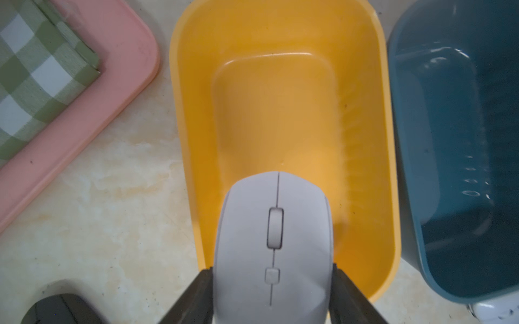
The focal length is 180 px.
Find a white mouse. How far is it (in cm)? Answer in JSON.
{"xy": [274, 238], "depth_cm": 8.1}
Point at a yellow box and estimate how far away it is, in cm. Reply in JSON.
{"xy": [280, 79], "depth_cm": 19.1}
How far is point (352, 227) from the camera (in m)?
0.190
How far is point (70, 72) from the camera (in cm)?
16.1
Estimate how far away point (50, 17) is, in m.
0.164
